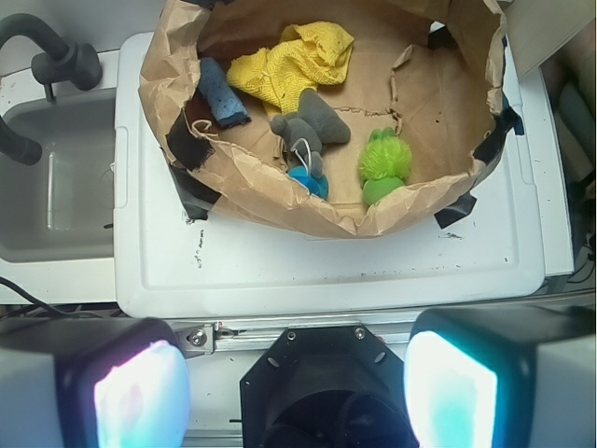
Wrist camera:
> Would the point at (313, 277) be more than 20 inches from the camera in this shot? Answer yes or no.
no
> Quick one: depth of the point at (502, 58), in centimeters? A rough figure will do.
about 17 centimeters
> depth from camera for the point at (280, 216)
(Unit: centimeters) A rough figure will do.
about 18 centimeters
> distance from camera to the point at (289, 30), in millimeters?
about 276 millimeters
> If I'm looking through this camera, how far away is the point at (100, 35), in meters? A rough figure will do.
about 0.30 meters
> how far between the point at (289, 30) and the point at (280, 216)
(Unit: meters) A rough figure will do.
about 0.20 meters
